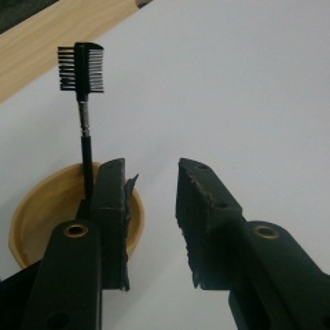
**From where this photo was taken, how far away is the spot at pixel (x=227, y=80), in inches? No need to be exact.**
13 inches.

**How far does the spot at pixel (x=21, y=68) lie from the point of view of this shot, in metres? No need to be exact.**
0.32 metres.

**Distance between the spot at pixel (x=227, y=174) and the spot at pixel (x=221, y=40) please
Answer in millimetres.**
173 millimetres.

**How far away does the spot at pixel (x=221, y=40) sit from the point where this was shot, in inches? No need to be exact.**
14 inches.

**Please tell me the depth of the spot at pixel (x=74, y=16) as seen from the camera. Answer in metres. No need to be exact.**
0.36 metres.

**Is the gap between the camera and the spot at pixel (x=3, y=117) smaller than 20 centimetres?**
No.

